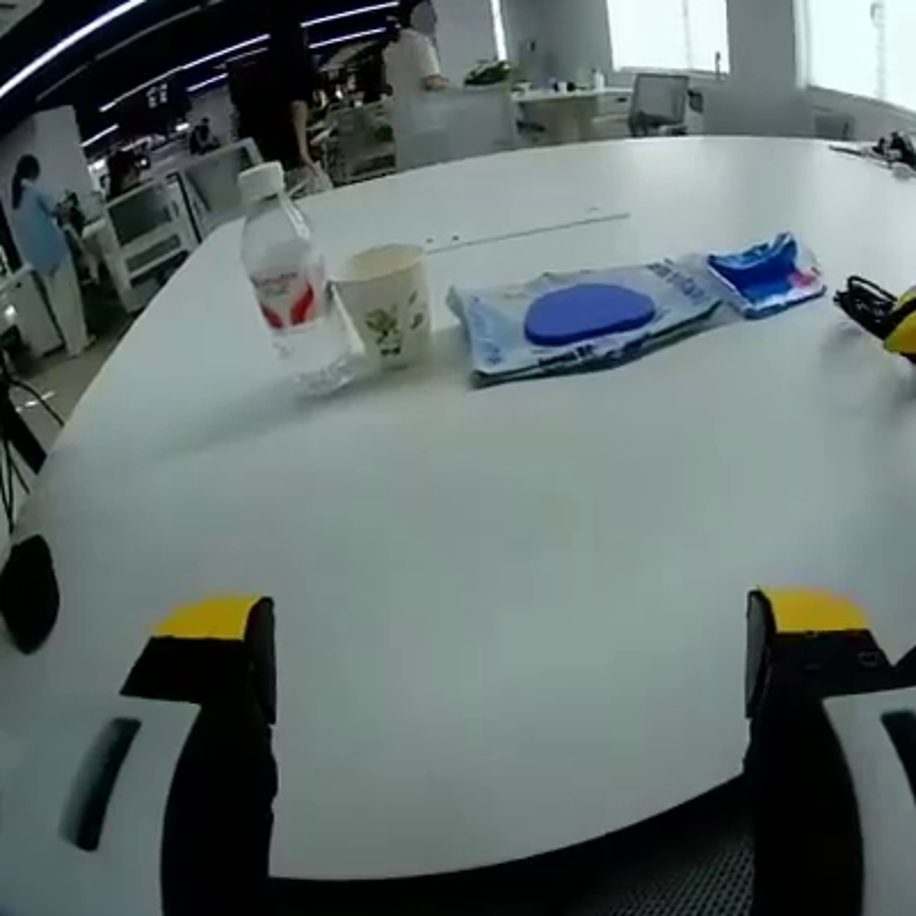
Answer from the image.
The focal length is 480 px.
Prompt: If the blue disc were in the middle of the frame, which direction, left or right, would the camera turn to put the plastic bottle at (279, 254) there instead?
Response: left

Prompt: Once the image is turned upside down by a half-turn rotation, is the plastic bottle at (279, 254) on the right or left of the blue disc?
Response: right

